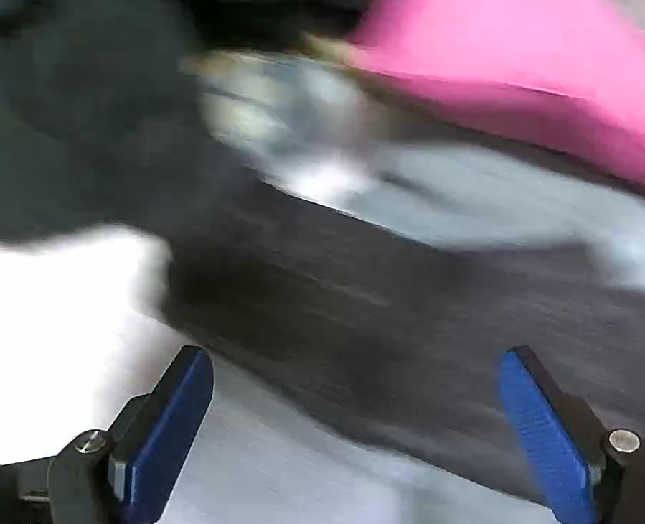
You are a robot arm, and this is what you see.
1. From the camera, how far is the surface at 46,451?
I'd estimate 6.6in.
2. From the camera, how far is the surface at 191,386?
I'd estimate 3.8in.
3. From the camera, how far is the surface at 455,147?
I'd estimate 15.9in.
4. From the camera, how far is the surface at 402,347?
I'd estimate 9.6in.
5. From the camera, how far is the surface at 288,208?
I'd estimate 12.6in.
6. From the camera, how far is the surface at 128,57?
I'd estimate 9.4in.
